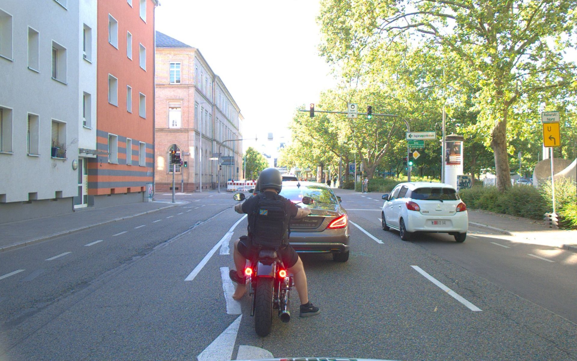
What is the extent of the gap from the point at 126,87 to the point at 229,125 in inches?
1992

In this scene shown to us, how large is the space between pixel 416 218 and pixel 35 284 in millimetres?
8145

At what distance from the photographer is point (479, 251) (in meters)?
10.6

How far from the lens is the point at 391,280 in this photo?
736 centimetres

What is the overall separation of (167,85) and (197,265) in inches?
1659

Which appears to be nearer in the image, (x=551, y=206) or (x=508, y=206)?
(x=551, y=206)

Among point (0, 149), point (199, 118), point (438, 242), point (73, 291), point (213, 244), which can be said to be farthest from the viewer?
point (199, 118)

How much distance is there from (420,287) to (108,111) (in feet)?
65.6

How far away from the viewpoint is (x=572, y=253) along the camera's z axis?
10.7 meters

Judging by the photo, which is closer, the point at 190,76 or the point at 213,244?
the point at 213,244

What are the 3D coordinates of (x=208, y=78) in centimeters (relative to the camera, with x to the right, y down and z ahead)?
(-996, -1116, 5706)

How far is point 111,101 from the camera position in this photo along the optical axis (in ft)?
80.4

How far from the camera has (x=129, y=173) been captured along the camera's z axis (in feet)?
86.5

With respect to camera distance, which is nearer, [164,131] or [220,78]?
[164,131]

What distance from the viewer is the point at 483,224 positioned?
1695cm

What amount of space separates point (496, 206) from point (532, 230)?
6.22 m

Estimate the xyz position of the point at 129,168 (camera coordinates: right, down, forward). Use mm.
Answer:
(-8908, -463, 26365)

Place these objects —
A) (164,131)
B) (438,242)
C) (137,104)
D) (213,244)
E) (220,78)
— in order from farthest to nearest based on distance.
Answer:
(220,78) → (164,131) → (137,104) → (438,242) → (213,244)

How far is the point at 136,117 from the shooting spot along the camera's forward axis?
27.6m

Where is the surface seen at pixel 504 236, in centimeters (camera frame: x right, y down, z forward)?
(598, 158, 1374)

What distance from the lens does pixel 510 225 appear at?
1614 centimetres

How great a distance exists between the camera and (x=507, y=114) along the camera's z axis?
2354cm

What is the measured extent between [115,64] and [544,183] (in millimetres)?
19952
